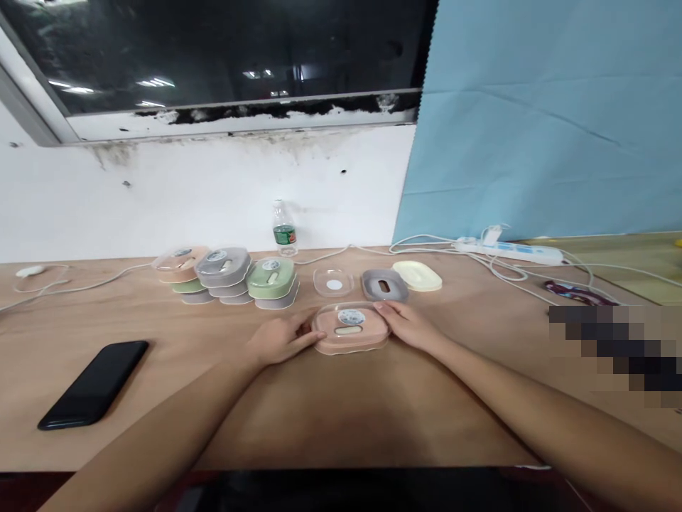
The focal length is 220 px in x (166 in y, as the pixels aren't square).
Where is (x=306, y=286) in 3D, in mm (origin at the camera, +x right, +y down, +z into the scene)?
(-87, 100, 551)

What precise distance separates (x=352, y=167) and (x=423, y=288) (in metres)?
0.44

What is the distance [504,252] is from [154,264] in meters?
0.89

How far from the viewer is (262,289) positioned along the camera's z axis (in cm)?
46.0

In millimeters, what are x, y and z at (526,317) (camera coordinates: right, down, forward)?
(345, 155, 480)

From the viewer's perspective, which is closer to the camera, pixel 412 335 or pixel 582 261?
pixel 412 335

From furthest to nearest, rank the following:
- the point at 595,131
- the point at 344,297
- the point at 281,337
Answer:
the point at 595,131 → the point at 344,297 → the point at 281,337

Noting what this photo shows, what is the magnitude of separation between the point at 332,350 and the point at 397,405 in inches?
4.83

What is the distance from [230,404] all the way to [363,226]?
0.62 meters

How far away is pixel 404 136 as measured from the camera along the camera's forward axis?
56.8cm

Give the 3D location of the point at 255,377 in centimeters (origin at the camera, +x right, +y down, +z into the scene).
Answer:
(-12.5, 23.2, 31.1)

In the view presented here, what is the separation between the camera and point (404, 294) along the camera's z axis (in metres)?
0.52

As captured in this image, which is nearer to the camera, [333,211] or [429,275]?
[429,275]

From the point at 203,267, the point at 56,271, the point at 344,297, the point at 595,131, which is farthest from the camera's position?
the point at 56,271

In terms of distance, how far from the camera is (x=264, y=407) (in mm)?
283

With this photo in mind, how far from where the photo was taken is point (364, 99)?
538 mm

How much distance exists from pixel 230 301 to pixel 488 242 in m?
0.74

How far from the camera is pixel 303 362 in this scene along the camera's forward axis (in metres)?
0.36

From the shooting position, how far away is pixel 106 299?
1.593ft

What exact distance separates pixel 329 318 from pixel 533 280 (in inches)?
19.66

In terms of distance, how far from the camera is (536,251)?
2.315 feet

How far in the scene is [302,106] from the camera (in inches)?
20.80

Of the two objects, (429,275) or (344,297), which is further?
(429,275)
